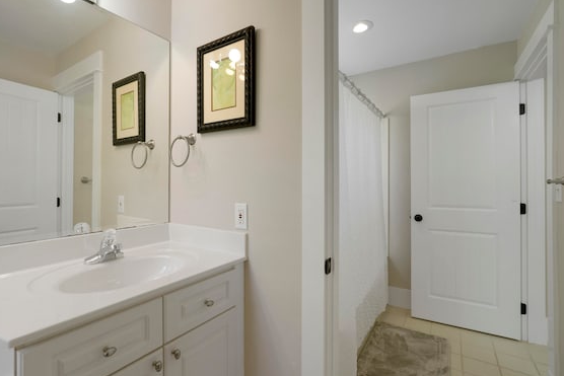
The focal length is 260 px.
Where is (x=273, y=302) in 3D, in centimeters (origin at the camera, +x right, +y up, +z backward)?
(-4, -48, -113)

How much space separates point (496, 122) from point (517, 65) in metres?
0.46

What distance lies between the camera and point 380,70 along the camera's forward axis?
9.25 feet

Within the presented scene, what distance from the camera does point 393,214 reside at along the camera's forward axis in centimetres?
280

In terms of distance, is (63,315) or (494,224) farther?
(494,224)

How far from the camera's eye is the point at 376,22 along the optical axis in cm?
201

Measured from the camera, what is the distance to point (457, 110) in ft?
7.73

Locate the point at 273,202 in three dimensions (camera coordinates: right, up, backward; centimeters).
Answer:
(-4, -6, -111)

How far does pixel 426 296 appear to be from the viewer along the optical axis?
2.49 m

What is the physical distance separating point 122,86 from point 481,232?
112 inches

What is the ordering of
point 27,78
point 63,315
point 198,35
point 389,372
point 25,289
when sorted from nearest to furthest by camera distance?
1. point 63,315
2. point 25,289
3. point 27,78
4. point 198,35
5. point 389,372

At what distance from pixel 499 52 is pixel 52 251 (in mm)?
3402

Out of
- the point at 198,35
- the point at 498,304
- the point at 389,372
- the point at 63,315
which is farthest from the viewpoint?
the point at 498,304

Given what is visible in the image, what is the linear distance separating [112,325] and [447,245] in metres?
2.57

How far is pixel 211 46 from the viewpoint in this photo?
1265 millimetres

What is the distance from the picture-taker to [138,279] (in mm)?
1161

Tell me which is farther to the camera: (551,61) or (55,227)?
(551,61)

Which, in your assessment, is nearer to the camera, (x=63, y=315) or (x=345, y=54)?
(x=63, y=315)

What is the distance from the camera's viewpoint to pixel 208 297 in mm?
1026

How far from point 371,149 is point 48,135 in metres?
2.16

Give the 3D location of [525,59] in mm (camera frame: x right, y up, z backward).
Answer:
(1726, 918, -1935)

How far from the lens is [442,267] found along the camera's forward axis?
244 centimetres

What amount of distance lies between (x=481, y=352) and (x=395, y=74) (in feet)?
8.20
